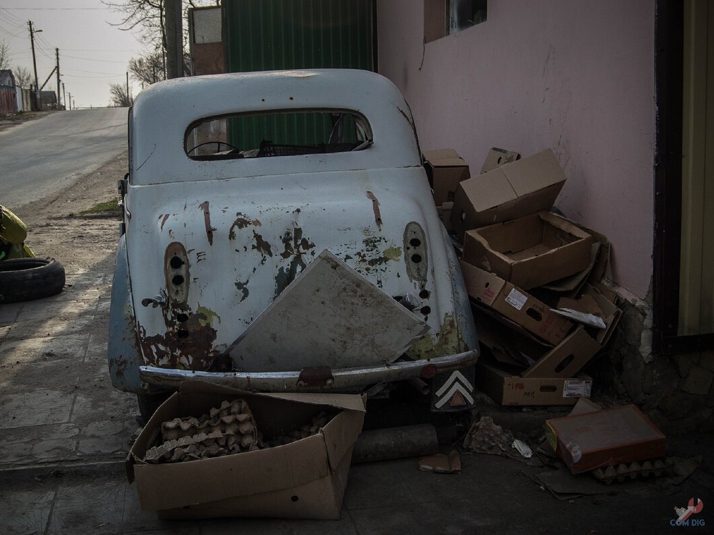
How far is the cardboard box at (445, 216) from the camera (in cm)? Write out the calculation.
Opposite edges: (450, 201), (448, 230)
Physical span ≈ 21.8 cm
Span in pixels = √((450 − 448)² + (230 − 201)²) = 29 px
Focal length ≈ 720 px
Distance = focal length × physical span / span in pixels = 720 × 21.8 / 29 = 541.2 cm
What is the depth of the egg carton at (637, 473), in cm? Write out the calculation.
Opposite edges: (593, 476), (672, 465)
Physical span ≈ 38.3 cm
Span in pixels = √((672 − 593)² + (476 − 465)²) = 80 px
Distance = focal length × physical span / span in pixels = 720 × 38.3 / 80 = 344.7 cm
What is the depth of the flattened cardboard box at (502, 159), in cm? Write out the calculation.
Opposite edges: (480, 171), (521, 155)
Physical span ≈ 33.9 cm
Span in pixels = √((521 − 480)² + (171 − 155)²) = 44 px
Distance = focal length × physical span / span in pixels = 720 × 33.9 / 44 = 554.7 cm
